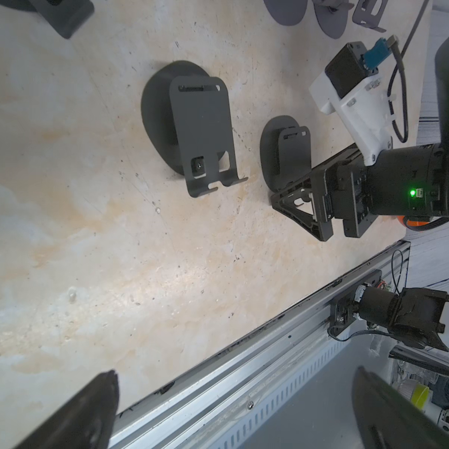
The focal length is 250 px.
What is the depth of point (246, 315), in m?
0.306
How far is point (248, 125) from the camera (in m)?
0.260
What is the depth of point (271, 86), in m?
0.271
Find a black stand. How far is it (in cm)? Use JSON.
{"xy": [184, 98], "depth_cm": 19.0}
